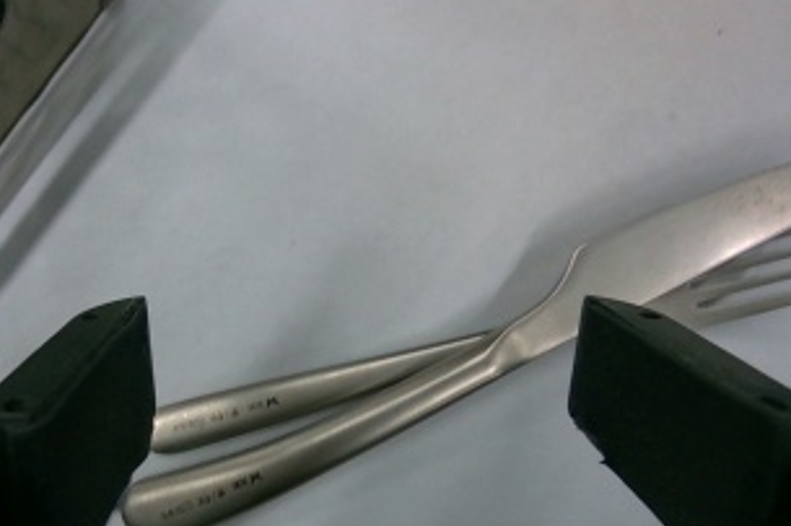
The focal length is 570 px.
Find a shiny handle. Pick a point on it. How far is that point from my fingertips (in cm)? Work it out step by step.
Where the fingertips would meet: pixel (366, 325), depth ≈ 11.4 cm
Shiny handle: pixel (180, 501), depth ≈ 15.1 cm
Forward = object depth − fingertip depth = 15.1 − 11.4 = 3.7 cm
Right of the fingertips ≈ -4.7 cm
Down from the fingertips ≈ 5.0 cm
Total distance = √(forward² + right² + down²) = √(3.7² + (-4.7)² + 5.0²) = 7.8 cm
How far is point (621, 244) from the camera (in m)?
0.15
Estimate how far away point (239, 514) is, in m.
0.15
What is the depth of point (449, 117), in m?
0.16
